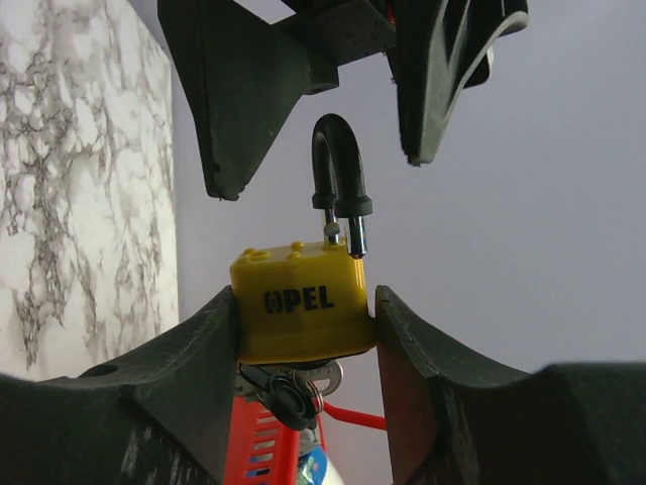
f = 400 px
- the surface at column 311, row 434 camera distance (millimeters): 448
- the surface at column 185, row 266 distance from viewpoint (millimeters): 716
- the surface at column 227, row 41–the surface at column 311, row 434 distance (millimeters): 422
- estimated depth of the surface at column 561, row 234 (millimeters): 651
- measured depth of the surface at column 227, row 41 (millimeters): 140
